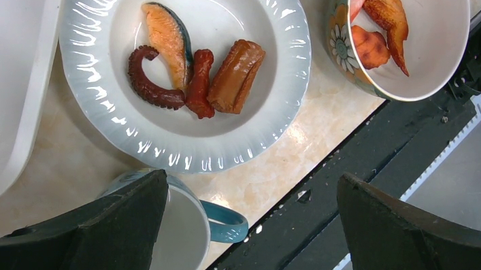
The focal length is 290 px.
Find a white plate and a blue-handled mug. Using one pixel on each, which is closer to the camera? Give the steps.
White plate: at (228, 9), depth ≈ 27.9 cm
Blue-handled mug: at (189, 228), depth ≈ 20.6 cm
Comparison: 20.6 < 27.9
Closer: blue-handled mug
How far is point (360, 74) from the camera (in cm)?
27.0
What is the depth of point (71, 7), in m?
0.21
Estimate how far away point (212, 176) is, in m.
0.30
